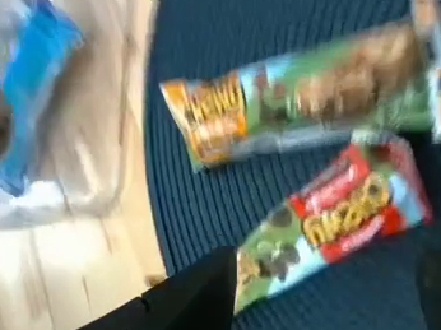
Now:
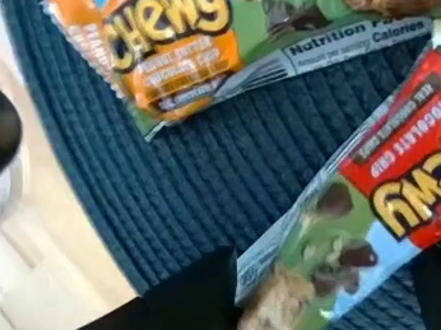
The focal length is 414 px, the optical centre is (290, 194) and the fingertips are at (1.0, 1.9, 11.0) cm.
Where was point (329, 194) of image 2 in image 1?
[279, 214]
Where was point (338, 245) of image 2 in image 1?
[278, 246]
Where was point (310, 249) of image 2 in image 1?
[261, 244]
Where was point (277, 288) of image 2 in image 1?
[239, 268]
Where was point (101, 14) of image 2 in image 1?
[187, 99]
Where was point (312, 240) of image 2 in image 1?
[264, 239]
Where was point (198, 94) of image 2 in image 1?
[226, 150]
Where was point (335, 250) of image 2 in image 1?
[276, 248]
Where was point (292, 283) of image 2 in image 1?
[247, 263]
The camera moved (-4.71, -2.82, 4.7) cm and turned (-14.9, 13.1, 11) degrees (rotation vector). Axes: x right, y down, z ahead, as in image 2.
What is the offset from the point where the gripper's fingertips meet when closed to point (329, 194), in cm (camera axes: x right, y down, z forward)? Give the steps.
In image 1: (279, 214)
Lens distortion: small
Corrected for the turn = (279, 214) rotated by (14.9, -13.1, -11) degrees = (174, 115)
Shift in x = 174 - 329 = -155 px
Pixels from centre = 174 - 290 = -116 px
Depth = (focal length · move right - pixels from centre · move ahead) / shift = (414 · (-4.71) - (-116) · 4.7) / (-155) = (-1949.94 - (-545.2)) / (-155) = -1404.74 / (-155) = 9.1 cm
Right of the camera = (x - centre x) · depth / focal length = (329 - 290) · 9.1 / 414 = 0.9 cm
Down from the camera = (y - centre y) · depth / focal length = (194 - 194) · 9.1 / 414 = 0.0 cm
From the fingertips = (right, down, depth) - fingertips = (0.9, 0.0, 9.1) - (1.0, 1.9, 11.0) = (-0.1, -1.9, -1.9) cm
If I closed now, would that point be between the fingertips? no
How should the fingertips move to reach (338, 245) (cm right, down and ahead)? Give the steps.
In image 1: (278, 246)
Lens distortion: small
Corrected for the turn = (278, 246) rotated by (14.9, -13.1, -11) degrees = (181, 149)
Shift in x = 181 - 338 = -157 px
Pixels from centre = 181 - 290 = -109 px
Depth = (focal length · move right - pixels from centre · move ahead) / shift = (414 · (-4.71) - (-109) · 4.7) / (-157) = (-1949.94 - (-512.3)) / (-157) = -1437.64 / (-157) = 9.2 cm
Right of the camera = (x - centre x) · depth / focal length = (338 - 290) · 9.2 / 414 = 1.1 cm
Down from the camera = (y - centre y) · depth / focal length = (245 - 194) · 9.2 / 414 = 1.1 cm
From the fingertips = (right, down, depth) - fingertips = (1.1, 1.1, 9.2) - (1.0, 1.9, 11.0) = (0.1, -0.8, -1.8) cm
If I closed now, would that point be between the fingertips? maybe
